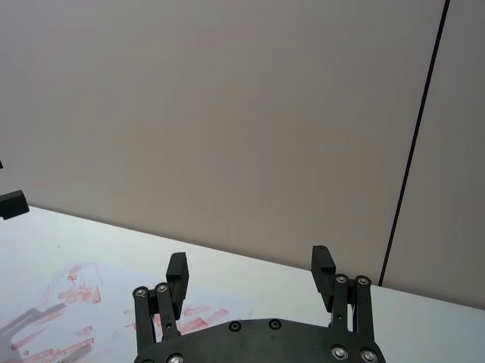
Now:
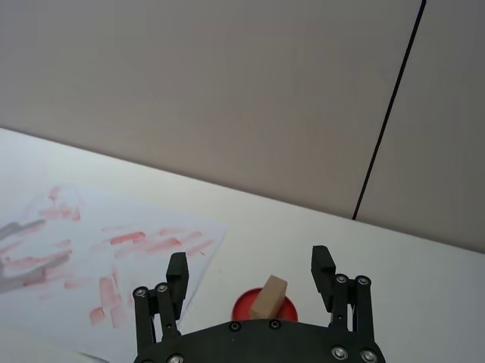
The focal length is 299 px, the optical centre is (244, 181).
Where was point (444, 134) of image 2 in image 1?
[464, 198]
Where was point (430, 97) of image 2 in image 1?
[446, 164]
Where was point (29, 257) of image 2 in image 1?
[49, 349]
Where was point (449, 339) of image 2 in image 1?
out of view
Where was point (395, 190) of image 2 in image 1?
[420, 253]
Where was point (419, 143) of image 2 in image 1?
[439, 207]
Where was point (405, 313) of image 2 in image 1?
out of view
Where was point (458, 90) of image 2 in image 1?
[472, 157]
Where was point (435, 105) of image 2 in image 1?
[451, 171]
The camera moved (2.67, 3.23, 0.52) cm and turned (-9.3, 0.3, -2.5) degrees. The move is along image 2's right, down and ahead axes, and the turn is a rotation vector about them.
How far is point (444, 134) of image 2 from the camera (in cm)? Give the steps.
Match in image 1: (464, 198)
Lens distortion: small
Corrected for the turn = (464, 198) rotated by (9.3, -0.3, 2.5) degrees = (462, 159)
Parallax in y = 159 - 134 = 25 px
Pixels from centre = 159 - 181 = -22 px
Depth = (focal length * move down - pixels from centre * move ahead) / parallax = (299 * 3.23 - (-22) * 0.52) / 25 = (965.77 - (-11.44)) / 25 = 977.21 / 25 = 39.1 cm
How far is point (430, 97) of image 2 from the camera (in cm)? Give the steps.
Match in image 1: (446, 164)
Lens distortion: small
Corrected for the turn = (446, 164) rotated by (9.3, -0.3, 2.5) degrees = (449, 124)
Parallax in y = 124 - 97 = 27 px
Pixels from centre = 124 - 181 = -57 px
Depth = (focal length * move down - pixels from centre * move ahead) / parallax = (299 * 3.23 - (-57) * 0.52) / 27 = (965.77 - (-29.64)) / 27 = 995.41 / 27 = 36.9 cm
